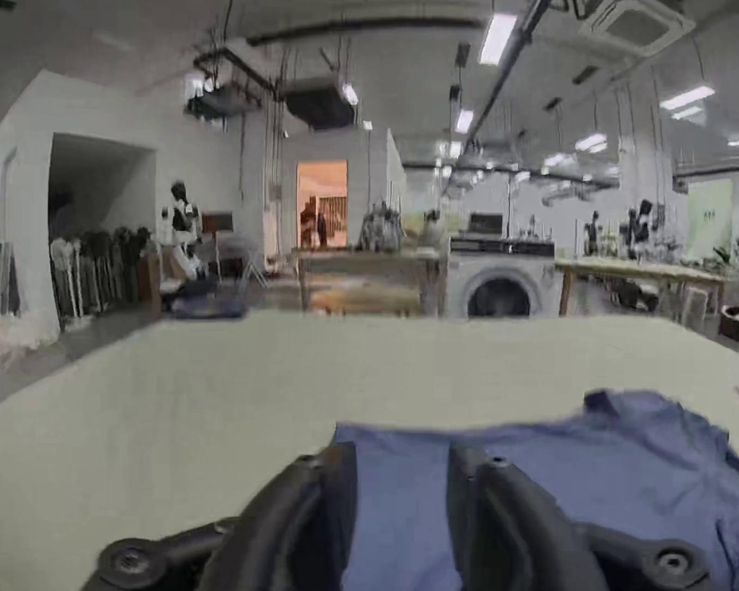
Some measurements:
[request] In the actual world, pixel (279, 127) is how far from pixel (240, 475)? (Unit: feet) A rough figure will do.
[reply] 23 ft.
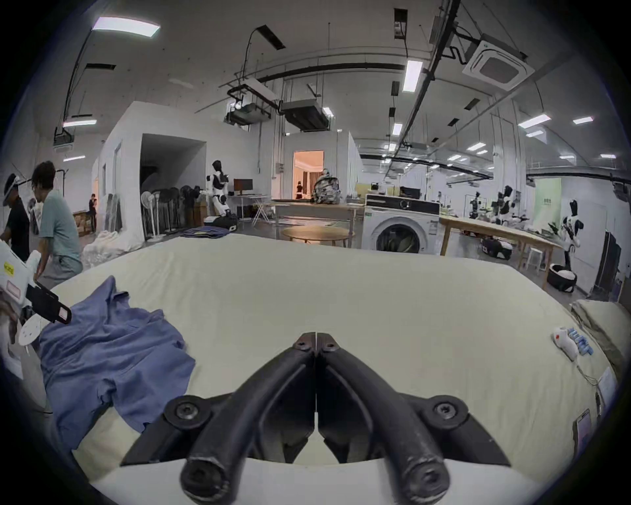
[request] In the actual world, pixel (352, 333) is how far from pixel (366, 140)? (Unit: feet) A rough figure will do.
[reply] 31 ft.
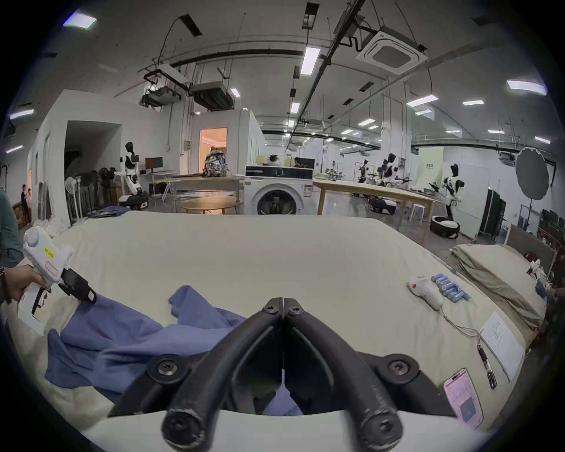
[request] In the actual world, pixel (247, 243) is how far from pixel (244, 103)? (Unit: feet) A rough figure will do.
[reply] 30 ft.
